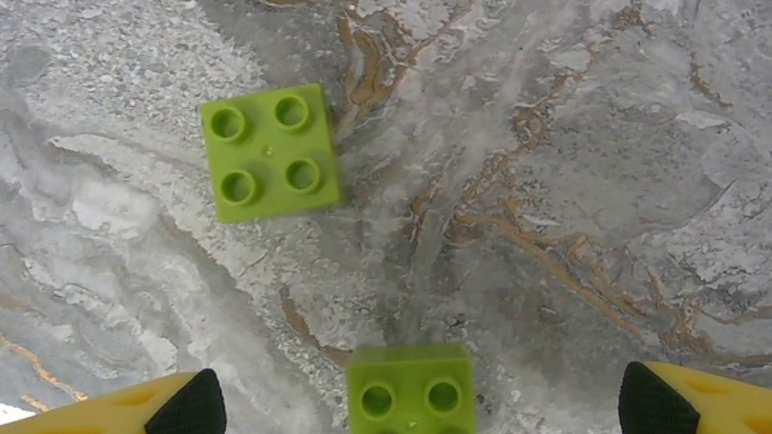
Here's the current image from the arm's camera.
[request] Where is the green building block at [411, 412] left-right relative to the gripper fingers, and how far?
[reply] Probably 0.2 cm to the left.
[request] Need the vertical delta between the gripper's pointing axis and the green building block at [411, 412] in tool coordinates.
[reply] 2.9 cm down relative to the gripper axis.
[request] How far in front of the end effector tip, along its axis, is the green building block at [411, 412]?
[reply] About 2.1 cm, forward only.
